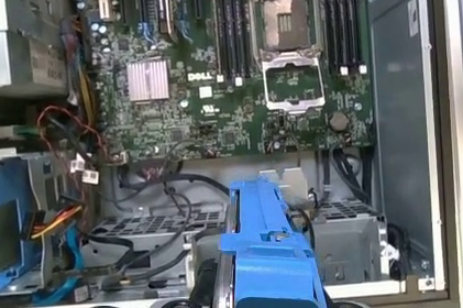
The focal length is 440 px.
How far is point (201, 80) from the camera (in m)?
0.49
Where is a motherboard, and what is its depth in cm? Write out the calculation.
Pixel: (222, 0)
Edges: (83, 32), (365, 10)
Apparent size = √((365 - 83)² + (32 - 10)²) = 283 px
Actual size ≈ 31.5 cm
Depth = focal length · actual size / apparent size = 440 · 31.5 / 283 = 49.0 cm
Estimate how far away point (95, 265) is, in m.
0.42
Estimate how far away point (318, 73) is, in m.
0.49
